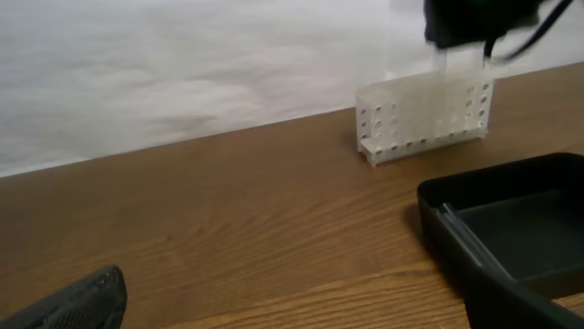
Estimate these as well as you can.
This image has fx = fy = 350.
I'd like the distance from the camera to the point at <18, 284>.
372 millimetres.
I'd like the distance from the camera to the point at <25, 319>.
69 millimetres.
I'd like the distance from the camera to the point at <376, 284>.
309 millimetres.
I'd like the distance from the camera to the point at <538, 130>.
498 millimetres.
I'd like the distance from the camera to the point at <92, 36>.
529 millimetres.
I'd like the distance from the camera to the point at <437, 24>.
325 millimetres.
